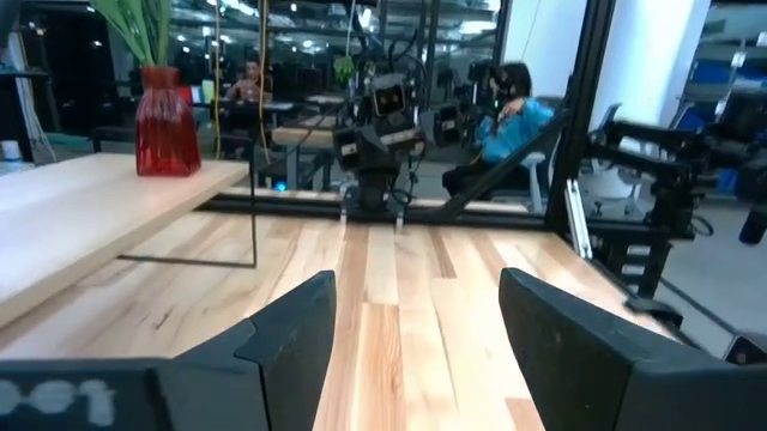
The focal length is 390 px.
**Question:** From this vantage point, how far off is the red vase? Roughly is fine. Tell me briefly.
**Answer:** About 401mm.

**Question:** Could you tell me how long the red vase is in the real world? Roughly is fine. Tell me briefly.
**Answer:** I make the red vase about 110mm.

